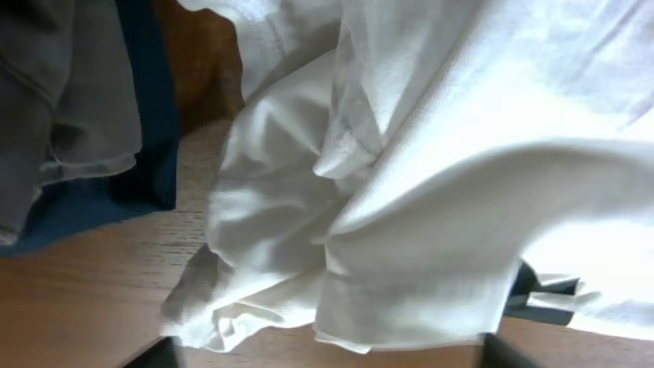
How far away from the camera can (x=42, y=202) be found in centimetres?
15.9

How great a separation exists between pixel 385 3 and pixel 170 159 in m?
0.100

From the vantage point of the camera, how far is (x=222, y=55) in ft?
0.568

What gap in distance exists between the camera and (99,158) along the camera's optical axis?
0.431ft

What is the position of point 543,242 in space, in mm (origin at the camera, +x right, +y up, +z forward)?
(65, -18, 128)

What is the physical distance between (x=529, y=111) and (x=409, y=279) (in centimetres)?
5.8

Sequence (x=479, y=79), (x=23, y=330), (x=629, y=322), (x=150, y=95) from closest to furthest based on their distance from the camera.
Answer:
(x=479, y=79) < (x=150, y=95) < (x=629, y=322) < (x=23, y=330)

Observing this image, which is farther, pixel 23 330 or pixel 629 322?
pixel 23 330

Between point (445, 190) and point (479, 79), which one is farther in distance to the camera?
point (445, 190)

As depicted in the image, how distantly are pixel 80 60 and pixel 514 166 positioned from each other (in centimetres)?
12.4

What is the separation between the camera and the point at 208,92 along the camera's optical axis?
0.597ft

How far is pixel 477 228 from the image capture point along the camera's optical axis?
0.420ft

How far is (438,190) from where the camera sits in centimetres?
13.2

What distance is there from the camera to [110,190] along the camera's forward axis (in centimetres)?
15.4

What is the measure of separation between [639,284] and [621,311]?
1.8 cm

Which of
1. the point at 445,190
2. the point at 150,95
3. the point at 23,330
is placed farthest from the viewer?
the point at 23,330

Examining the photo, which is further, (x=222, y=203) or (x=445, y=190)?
(x=222, y=203)

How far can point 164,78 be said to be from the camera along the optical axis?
16.1 centimetres

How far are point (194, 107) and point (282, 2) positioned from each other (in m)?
0.061

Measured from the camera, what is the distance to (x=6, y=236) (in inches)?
4.58

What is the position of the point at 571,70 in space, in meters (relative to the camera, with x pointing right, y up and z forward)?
(0.062, 0.029, 0.109)

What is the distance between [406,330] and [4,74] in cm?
12.5

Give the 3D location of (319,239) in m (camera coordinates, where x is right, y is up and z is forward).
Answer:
(-0.003, -0.021, 0.163)
